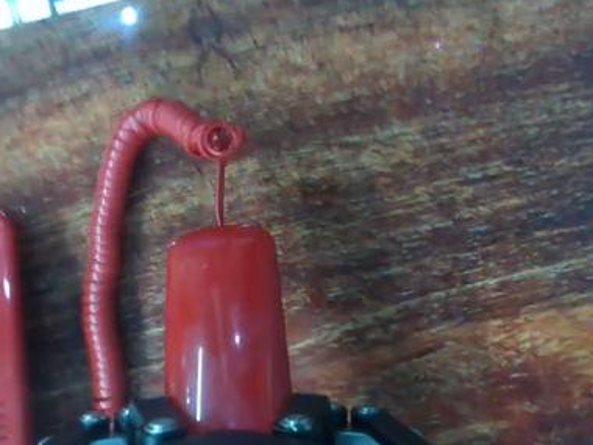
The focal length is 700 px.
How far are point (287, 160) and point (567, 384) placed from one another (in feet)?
0.568

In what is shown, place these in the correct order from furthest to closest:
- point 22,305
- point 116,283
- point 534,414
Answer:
1. point 534,414
2. point 116,283
3. point 22,305

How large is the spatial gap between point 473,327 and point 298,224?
9.8 centimetres

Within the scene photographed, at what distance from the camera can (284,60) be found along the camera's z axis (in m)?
0.335

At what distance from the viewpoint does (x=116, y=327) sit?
0.334 meters

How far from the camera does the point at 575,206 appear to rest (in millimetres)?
350

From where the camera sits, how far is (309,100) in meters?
0.337

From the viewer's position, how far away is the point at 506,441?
0.354 metres

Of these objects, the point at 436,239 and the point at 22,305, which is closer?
the point at 22,305

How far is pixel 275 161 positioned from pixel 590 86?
15.4cm

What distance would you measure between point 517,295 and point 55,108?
0.239 m

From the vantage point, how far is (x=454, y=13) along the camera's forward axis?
340mm

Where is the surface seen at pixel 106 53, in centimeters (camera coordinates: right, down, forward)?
(-9.0, -8.0, 32.9)

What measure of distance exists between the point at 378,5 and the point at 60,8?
151mm

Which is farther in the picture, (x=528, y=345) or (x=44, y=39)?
(x=528, y=345)

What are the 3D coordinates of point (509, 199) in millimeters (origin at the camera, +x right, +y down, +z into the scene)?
(102, -11, 348)

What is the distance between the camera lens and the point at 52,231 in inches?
13.06

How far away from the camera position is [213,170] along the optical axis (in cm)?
33.6

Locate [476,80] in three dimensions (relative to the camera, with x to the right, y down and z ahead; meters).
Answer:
(0.085, -0.068, 0.343)

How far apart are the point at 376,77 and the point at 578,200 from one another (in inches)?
4.45

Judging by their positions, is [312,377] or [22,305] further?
[312,377]

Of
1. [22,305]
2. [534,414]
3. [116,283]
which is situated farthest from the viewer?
[534,414]

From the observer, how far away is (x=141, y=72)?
0.331 metres
